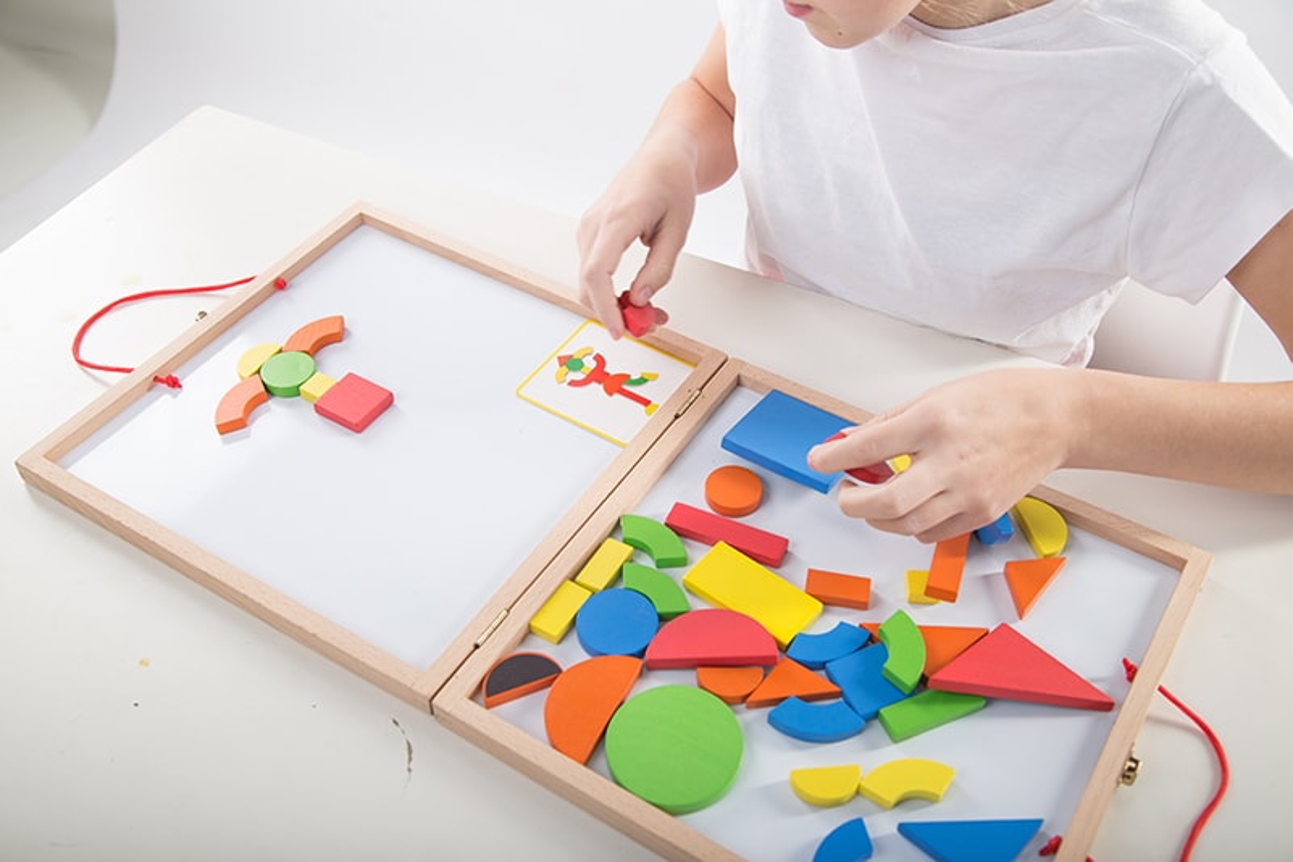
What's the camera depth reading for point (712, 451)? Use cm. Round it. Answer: 92
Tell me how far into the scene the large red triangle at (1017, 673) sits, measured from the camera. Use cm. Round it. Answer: 80
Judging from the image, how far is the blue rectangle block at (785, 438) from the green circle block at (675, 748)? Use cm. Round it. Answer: 19
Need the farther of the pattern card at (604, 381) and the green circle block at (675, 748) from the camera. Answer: pattern card
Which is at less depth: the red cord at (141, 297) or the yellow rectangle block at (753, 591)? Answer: yellow rectangle block
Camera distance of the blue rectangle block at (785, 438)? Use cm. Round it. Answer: 90
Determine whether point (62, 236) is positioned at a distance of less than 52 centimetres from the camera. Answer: no
